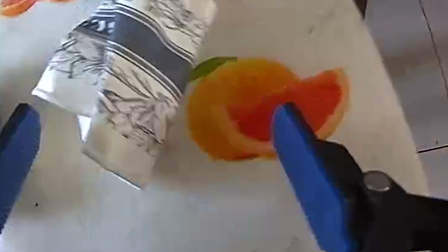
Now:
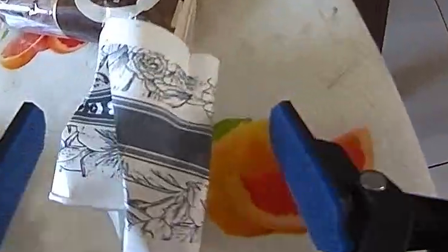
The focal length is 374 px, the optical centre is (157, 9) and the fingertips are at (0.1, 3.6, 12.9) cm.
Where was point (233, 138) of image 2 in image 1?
[221, 74]
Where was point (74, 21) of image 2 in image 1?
out of view
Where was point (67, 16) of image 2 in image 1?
out of view
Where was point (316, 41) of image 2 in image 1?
out of view
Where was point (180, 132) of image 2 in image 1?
[170, 53]
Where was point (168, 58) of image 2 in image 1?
out of view
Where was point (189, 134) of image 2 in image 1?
[177, 57]
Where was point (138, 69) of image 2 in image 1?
out of view
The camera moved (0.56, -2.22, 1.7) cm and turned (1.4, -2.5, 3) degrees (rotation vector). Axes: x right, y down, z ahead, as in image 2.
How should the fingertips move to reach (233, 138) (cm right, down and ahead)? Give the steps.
Match in image 1: (221, 74)
Lens distortion: too large to triangulate
Depth ≈ 14.7 cm
Right of the camera ≈ 3.2 cm
Down from the camera ≈ 5.4 cm
From the fingertips = (right, down, depth) − fingertips = (3.2, 5.4, 14.7) − (0.1, 3.6, 12.9) = (3.1, 1.8, 1.8) cm
Between the fingers? no
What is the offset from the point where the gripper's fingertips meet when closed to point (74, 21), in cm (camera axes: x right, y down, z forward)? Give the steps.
Match in image 1: out of view, so can't triangulate
Depth ≈ 19.4 cm
Right of the camera = (x − centre x) × depth / focal length = (74 − 157) × 19.4 / 374 = -4.3 cm
Down from the camera = (y − centre y) × depth / focal length = (21 − 9) × 19.4 / 374 = 0.6 cm
From the fingertips = (right, down, depth) − fingertips = (-4.3, 0.6, 19.4) − (0.1, 3.6, 12.9) = (-4.4, -3.0, 6.5) cm
Between the fingers? no
